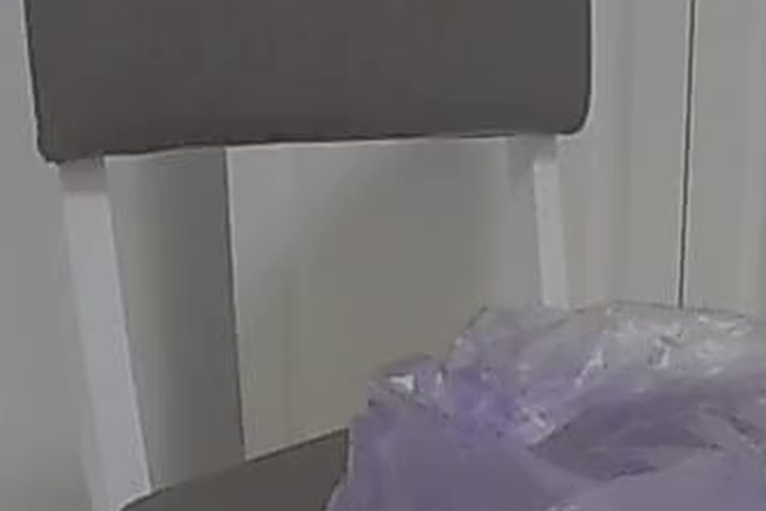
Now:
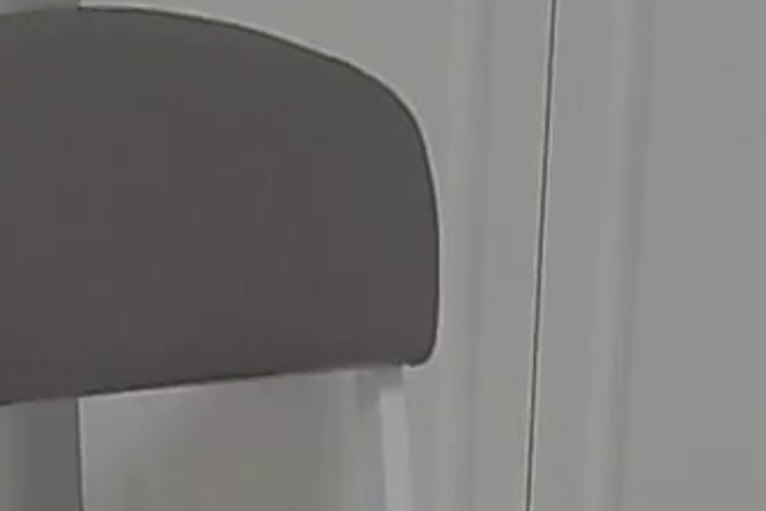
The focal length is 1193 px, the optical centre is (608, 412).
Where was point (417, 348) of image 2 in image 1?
[569, 115]
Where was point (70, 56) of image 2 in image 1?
out of view
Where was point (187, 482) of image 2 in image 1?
[336, 272]
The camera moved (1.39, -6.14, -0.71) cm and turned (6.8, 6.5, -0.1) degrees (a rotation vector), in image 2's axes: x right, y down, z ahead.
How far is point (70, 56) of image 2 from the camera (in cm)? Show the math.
In image 1: out of view, so can't triangulate
Estimated depth ≈ 55.9 cm
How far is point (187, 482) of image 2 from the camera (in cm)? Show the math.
In image 1: (336, 272)
Lens distortion: too large to triangulate
Estimated depth ≈ 98.3 cm
